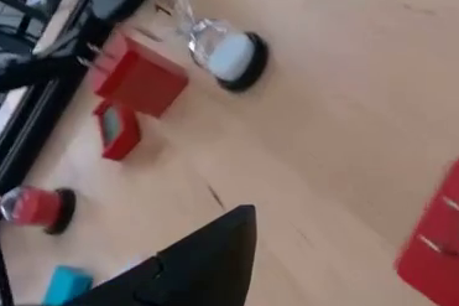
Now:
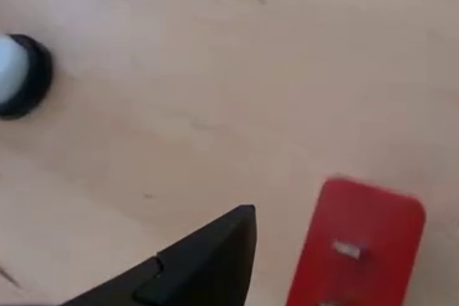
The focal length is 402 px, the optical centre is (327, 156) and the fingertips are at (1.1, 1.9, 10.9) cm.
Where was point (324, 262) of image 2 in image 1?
[442, 216]
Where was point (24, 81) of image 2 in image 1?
[248, 66]
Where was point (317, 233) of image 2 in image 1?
[439, 194]
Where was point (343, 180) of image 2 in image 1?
out of view
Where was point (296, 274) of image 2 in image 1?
[419, 225]
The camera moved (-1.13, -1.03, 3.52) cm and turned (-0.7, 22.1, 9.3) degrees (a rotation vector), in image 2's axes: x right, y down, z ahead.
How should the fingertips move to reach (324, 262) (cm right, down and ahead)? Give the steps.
Match in image 1: (442, 216)
Lens distortion: small
Without the rotation = (442, 216) rotated by (0.7, -22.1, -9.3) degrees = (292, 203)
Parallax in y = 203 − 262 = -59 px
Pixels from centre = 203 − 156 = 47 px
Depth = (focal length × move down − pixels from centre × move ahead) ÷ parallax = (402 × (-1.03) − 47 × 3.52) ÷ (-59) = (-414.06 − 165.44) ÷ (-59) = -579.5 ÷ (-59) = 9.8 cm
Right of the camera = (x − centre x) × depth ÷ focal length = (324 − 327) × 9.8 ÷ 402 = -0.1 cm
Down from the camera = (y − centre y) × depth ÷ focal length = (262 − 156) × 9.8 ÷ 402 = 2.6 cm
From the fingertips = (right, down, depth) − fingertips = (-0.1, 2.6, 9.8) − (1.1, 1.9, 10.9) = (-1.2, 0.7, -1.1) cm
Between the fingers? yes
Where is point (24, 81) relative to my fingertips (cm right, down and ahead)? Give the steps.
Match in image 1: (248, 66)
Lens distortion: small, but the shift is too small to rely on once the turn is undone
Depth ≈ 20.0 cm
Right of the camera ≈ -15.3 cm
Down from the camera ≈ -3.8 cm
From the fingertips = (right, down, depth) − fingertips = (-15.3, -3.8, 20.0) − (1.1, 1.9, 10.9) = (-16.4, -5.7, 9.1) cm
Between the fingers? no
